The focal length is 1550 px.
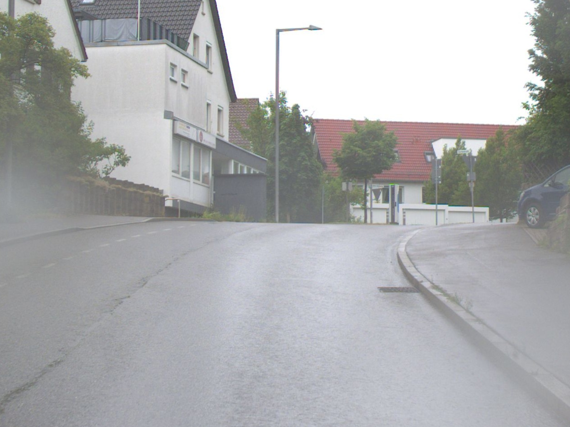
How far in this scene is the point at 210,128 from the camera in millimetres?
62385

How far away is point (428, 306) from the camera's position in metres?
18.0

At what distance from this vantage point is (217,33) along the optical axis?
69.8 m

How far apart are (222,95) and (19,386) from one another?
60229 millimetres

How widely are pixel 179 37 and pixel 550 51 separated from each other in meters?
25.8

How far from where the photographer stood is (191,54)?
201 ft

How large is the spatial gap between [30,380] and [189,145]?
161 feet

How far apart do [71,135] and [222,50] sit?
30.4m

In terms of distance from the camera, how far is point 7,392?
10.4 metres

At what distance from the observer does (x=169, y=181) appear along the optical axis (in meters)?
59.4

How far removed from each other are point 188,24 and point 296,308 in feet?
169

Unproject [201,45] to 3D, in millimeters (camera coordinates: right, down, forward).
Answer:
(-3645, -7285, 67605)

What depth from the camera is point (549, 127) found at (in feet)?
137

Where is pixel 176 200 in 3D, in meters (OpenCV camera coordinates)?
(-3.56, -0.42, 50.96)

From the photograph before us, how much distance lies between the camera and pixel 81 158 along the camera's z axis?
135 ft

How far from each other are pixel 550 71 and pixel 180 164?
72.6 ft

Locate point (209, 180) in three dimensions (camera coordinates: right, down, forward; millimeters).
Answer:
(-3056, -1338, 62609)

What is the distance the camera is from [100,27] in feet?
202
